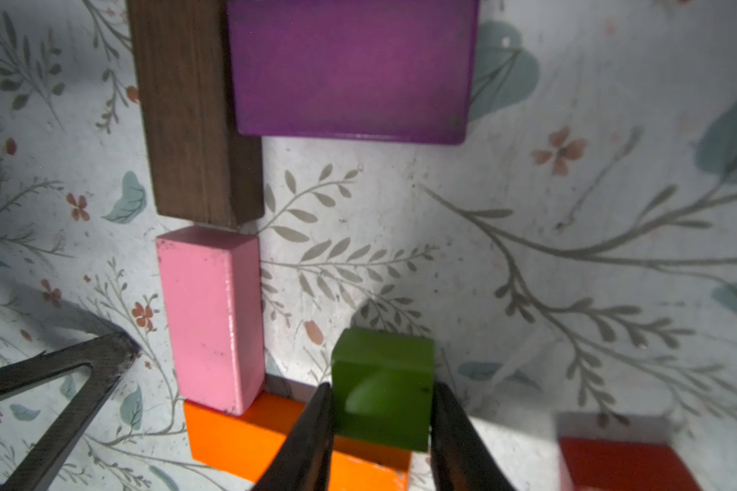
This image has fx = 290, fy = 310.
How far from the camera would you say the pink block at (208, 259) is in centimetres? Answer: 8.9 cm
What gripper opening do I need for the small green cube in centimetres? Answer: 2.9 cm
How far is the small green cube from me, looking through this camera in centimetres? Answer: 8.1 cm
